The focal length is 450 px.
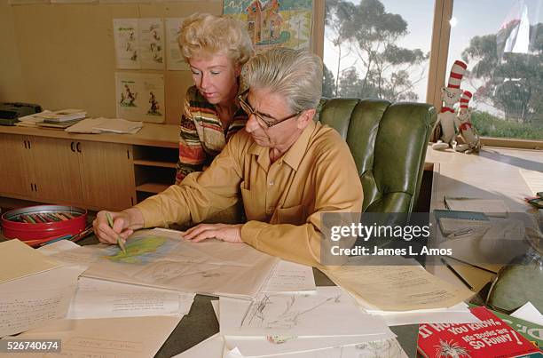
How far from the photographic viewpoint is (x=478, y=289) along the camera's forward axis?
3.35ft

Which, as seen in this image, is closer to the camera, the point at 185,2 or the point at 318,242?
the point at 318,242

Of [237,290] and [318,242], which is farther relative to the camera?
[318,242]

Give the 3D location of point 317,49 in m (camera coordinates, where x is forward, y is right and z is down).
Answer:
(2.91, 0.30, -0.85)

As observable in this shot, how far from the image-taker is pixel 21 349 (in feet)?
2.51

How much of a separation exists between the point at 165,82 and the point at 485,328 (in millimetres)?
2860

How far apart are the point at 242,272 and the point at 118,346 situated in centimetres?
34

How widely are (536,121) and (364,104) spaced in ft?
5.05

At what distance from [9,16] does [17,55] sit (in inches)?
12.2

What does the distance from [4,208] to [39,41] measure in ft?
4.68

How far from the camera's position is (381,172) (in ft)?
5.49

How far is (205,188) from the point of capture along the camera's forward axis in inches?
58.9

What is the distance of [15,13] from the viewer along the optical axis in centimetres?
362

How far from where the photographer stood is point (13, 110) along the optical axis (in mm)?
3381

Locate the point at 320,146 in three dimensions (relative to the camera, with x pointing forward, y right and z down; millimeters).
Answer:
(1349, 149, -99)

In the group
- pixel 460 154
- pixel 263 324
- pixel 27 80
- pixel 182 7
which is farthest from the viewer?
pixel 27 80

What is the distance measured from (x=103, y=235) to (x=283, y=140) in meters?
0.58

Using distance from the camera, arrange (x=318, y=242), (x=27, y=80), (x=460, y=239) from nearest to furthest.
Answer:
(x=318, y=242)
(x=460, y=239)
(x=27, y=80)

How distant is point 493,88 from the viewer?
2.68m

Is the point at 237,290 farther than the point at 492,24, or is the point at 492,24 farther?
the point at 492,24

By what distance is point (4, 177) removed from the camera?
3471mm

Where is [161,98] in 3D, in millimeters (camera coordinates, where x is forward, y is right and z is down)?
(3283, -808, -595)

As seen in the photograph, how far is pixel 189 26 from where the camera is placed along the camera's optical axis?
4.98ft
